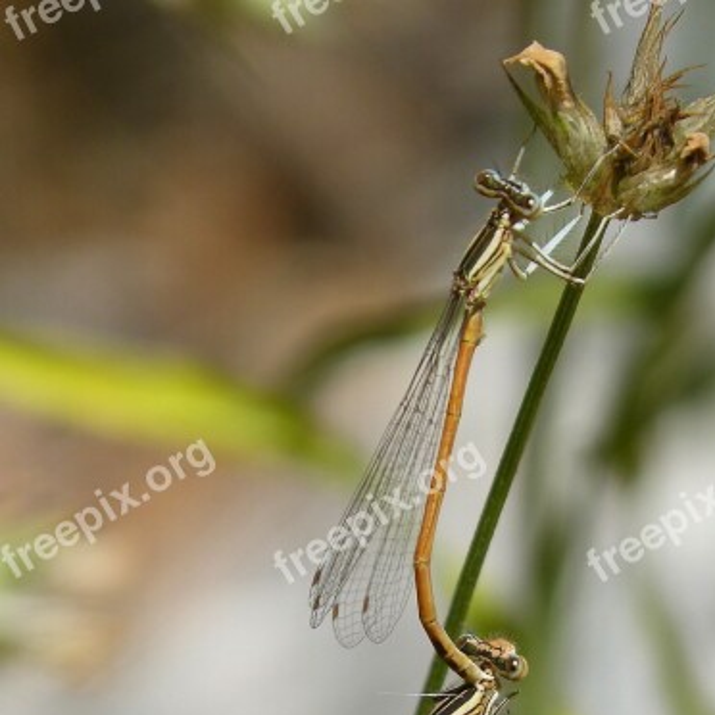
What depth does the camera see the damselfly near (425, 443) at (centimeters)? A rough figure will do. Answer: From the viewpoint of this photo, the damselfly near (425, 443) is 15 cm away.
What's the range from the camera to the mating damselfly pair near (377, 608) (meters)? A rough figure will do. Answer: The estimated depth of the mating damselfly pair near (377, 608) from the camera is 0.15 m.
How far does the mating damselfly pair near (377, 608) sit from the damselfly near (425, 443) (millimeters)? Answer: Measured point to point, the damselfly near (425, 443) and the mating damselfly pair near (377, 608) are 12 mm apart.
